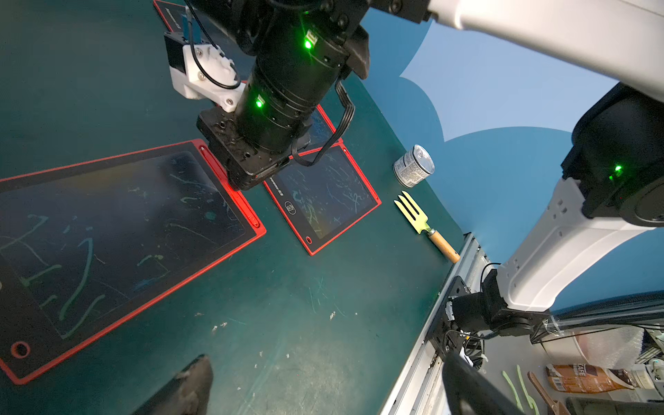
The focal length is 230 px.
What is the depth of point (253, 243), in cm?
28.4
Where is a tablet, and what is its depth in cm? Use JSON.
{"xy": [323, 196], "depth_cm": 38.2}
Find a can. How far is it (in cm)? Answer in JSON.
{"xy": [413, 166], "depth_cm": 51.3}
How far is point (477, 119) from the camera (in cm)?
55.1
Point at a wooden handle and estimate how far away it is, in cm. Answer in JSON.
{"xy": [436, 238], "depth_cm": 50.8}
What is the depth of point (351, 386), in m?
0.286
